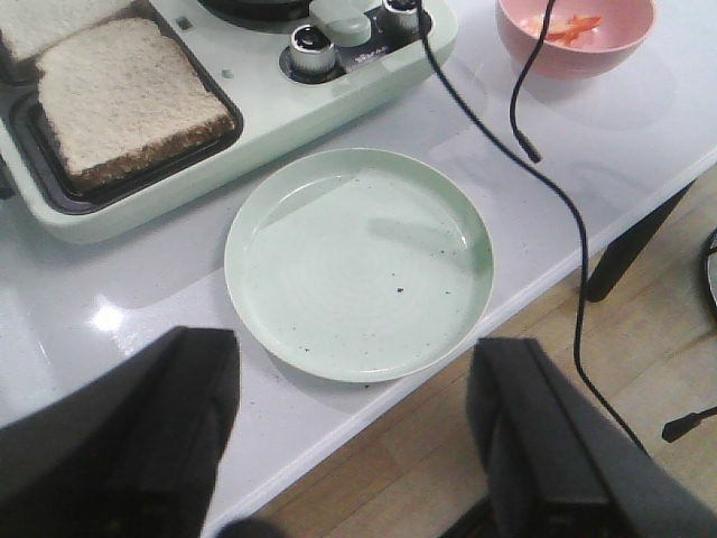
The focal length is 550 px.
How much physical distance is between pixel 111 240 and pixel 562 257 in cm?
32.9

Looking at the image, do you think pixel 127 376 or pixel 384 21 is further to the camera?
pixel 384 21

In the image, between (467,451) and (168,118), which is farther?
(467,451)

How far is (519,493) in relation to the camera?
0.266 feet

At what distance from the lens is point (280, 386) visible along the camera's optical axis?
0.350 meters

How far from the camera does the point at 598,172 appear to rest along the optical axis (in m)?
0.449

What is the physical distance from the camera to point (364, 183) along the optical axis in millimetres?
429

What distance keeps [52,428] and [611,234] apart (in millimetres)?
417

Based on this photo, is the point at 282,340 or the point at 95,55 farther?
the point at 95,55

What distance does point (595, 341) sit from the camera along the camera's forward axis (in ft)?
3.913

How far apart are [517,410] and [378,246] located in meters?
0.314

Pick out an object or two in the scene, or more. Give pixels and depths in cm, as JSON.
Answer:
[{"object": "shrimp", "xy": [574, 25], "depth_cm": 50.1}, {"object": "empty green plate", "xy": [359, 263], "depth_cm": 39.2}]

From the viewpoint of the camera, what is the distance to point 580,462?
0.077 meters

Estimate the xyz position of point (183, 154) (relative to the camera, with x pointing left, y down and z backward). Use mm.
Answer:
(117, -60, -367)

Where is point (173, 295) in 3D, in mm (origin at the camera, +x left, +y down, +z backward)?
(129, 35, -380)

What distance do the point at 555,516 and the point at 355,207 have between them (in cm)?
35.2

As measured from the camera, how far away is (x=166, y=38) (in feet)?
1.336

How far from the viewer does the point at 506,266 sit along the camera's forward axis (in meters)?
0.400
